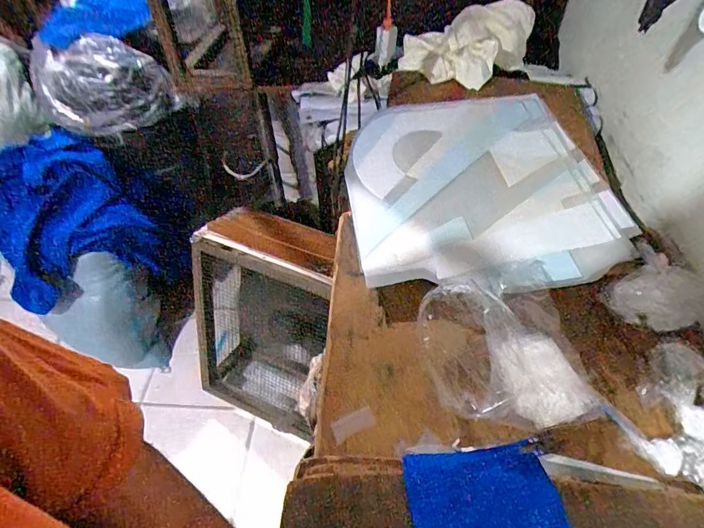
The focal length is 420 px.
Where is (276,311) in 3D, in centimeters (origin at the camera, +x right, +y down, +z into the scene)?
(-23.1, 14.5, 130.0)

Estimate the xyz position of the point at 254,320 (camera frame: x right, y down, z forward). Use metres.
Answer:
(-0.306, 0.176, 1.327)

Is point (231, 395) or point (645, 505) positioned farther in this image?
point (231, 395)

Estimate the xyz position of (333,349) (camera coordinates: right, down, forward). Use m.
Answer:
(-0.030, 0.137, 0.681)

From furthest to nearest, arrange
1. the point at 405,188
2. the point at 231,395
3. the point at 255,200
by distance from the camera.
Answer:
the point at 255,200, the point at 231,395, the point at 405,188

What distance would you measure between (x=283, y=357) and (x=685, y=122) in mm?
1175

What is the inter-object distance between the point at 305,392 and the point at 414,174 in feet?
1.504

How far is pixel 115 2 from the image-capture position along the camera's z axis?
1.433 m

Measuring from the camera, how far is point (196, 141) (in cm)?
146.1

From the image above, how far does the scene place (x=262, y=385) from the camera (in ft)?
4.717

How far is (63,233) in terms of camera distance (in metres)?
1.251

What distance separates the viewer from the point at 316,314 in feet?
4.222

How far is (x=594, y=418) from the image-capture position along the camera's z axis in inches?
23.91

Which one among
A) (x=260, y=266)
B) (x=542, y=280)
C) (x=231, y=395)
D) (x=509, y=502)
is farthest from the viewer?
(x=231, y=395)

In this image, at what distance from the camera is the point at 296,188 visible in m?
2.030

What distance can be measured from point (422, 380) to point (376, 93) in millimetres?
810

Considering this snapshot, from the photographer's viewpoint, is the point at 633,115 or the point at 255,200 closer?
the point at 633,115

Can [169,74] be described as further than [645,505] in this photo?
Yes

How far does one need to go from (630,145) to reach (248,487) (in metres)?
1.412

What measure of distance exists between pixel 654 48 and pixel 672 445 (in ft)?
2.440

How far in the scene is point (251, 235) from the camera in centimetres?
113.3

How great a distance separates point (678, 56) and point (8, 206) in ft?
5.528

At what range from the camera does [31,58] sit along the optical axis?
125.8 cm
